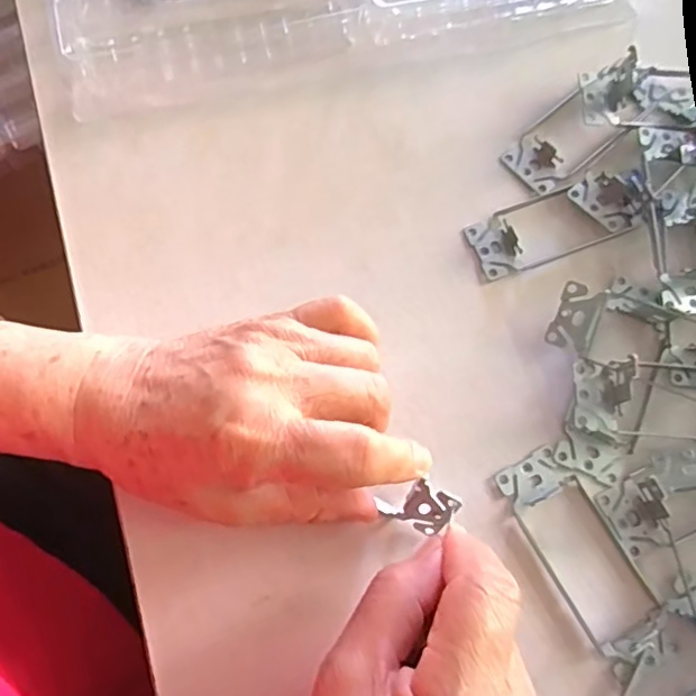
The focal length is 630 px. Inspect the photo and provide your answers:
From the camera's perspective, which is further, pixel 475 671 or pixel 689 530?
pixel 689 530

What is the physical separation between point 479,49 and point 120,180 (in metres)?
0.219

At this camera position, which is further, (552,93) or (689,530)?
(552,93)

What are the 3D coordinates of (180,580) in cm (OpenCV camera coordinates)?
(-7.7, 10.6, 28.6)

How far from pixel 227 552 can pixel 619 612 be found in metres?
0.182

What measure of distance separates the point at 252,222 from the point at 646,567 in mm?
259

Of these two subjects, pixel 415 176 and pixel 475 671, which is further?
pixel 415 176

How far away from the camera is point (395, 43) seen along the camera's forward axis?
367mm

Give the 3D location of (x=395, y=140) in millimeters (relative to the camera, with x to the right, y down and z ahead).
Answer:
(27, -116, 351)

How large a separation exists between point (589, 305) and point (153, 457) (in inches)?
8.50

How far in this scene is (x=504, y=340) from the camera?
1.060 ft

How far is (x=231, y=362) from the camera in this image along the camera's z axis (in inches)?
9.89

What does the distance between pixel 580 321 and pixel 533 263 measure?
0.135ft

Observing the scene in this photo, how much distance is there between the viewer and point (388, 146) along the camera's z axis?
350 mm

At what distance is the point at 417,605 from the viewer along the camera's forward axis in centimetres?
23.1

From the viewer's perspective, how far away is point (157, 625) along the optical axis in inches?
11.05

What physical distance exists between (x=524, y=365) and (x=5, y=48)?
2.036 ft

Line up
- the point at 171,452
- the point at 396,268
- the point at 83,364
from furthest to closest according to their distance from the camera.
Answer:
the point at 396,268 → the point at 83,364 → the point at 171,452

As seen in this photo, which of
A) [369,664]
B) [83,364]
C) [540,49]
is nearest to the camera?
[369,664]

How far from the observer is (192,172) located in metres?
0.345

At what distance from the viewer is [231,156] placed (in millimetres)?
347

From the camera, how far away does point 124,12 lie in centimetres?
37.0

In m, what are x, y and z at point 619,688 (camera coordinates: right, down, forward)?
(0.120, 0.150, 0.276)
